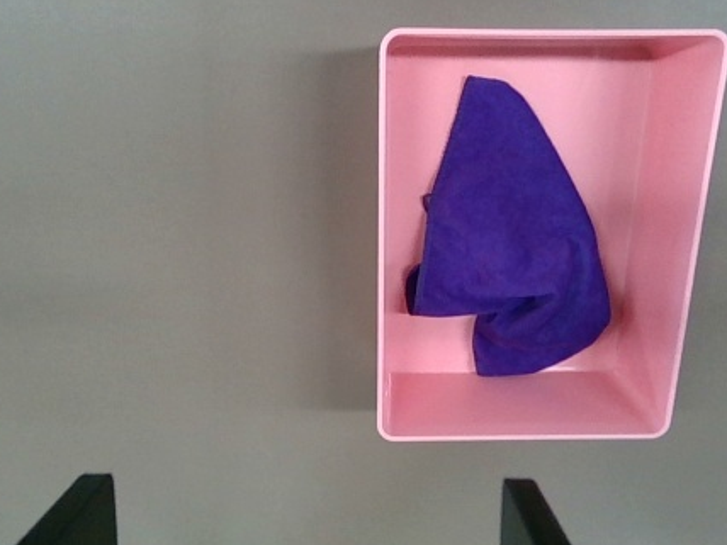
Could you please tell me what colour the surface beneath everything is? The surface is grey.
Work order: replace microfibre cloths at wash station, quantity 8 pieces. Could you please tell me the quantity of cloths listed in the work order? 8 pieces
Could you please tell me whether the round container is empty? It's rectangular, and not empty.
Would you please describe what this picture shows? A crumpled purple-blue cloth lies inside a pink rectangular bin on a plain grey surface, with two dark gripper tips at the bottom edge.
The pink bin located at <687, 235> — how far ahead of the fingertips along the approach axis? 33.7 centimeters
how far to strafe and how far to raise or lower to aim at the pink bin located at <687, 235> right 26.3 centimeters and up 3.5 centimeters
